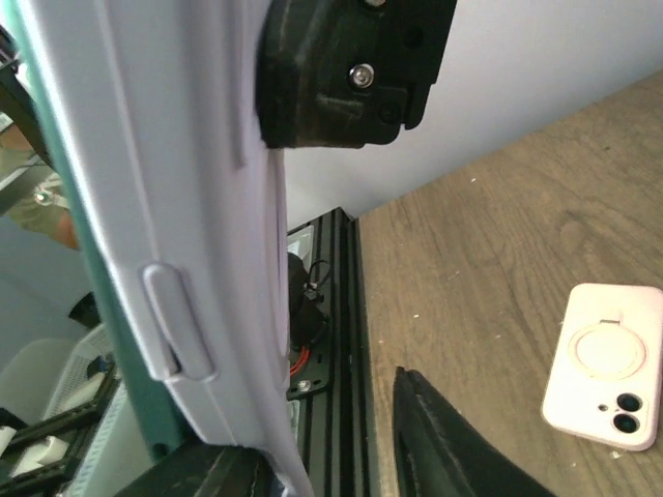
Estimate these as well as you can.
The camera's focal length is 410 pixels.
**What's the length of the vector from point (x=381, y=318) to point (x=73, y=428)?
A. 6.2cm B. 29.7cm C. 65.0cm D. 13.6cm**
C. 65.0cm

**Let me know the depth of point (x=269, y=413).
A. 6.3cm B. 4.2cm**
A. 6.3cm

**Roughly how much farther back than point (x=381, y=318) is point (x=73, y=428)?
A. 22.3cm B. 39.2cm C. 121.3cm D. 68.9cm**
A. 22.3cm

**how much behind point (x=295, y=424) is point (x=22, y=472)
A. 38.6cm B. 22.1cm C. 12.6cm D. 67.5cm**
D. 67.5cm

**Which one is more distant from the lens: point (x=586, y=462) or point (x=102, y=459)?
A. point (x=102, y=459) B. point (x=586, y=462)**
A. point (x=102, y=459)

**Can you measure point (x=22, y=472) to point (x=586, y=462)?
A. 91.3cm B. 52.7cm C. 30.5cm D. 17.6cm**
A. 91.3cm

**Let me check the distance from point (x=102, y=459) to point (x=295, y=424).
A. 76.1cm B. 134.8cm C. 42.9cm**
A. 76.1cm

